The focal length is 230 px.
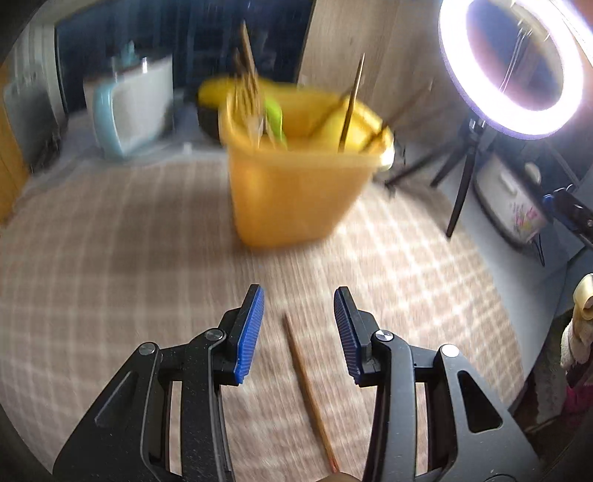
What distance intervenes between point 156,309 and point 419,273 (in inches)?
12.71

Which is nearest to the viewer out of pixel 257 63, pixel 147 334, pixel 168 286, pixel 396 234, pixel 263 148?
pixel 263 148

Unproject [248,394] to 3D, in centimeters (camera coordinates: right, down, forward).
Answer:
(-4.4, 14.2, 16.3)

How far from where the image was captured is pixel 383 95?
0.424m

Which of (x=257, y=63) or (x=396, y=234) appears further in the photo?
(x=257, y=63)

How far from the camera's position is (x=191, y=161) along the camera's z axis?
1.010ft

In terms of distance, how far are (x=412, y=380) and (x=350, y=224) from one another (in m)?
0.262

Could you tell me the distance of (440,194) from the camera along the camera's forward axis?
0.415 meters

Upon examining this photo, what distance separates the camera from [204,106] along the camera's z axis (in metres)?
0.281

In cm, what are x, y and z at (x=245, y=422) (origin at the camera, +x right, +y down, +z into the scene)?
(-4.5, 16.5, 14.6)

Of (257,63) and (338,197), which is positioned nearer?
(338,197)

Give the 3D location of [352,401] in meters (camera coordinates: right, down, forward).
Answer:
(0.053, 0.163, 0.175)

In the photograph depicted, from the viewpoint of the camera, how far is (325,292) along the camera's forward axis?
23.9 centimetres

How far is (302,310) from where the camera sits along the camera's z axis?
22.2 centimetres

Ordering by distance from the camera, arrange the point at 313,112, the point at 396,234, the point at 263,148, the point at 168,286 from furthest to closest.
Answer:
the point at 396,234, the point at 313,112, the point at 168,286, the point at 263,148

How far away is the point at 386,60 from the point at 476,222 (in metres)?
0.409

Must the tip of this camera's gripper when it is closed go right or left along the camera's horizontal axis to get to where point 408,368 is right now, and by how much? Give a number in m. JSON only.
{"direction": "right", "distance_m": 0.035}

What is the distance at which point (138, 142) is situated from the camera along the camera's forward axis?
0.285 m

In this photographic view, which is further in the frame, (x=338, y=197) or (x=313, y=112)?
(x=313, y=112)

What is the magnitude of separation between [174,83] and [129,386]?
57.4cm

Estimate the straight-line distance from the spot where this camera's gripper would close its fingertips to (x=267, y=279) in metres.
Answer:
0.108

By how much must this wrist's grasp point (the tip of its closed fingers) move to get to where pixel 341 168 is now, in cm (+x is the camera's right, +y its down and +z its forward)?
(3.2, -8.1, 2.6)

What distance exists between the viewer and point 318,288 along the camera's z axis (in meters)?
0.240

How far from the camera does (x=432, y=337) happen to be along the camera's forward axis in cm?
22.9

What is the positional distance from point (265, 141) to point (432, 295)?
0.281 m

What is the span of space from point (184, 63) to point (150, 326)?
0.515 metres

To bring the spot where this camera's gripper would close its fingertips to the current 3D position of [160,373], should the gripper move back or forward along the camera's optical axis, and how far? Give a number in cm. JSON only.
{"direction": "back", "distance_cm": 7.3}
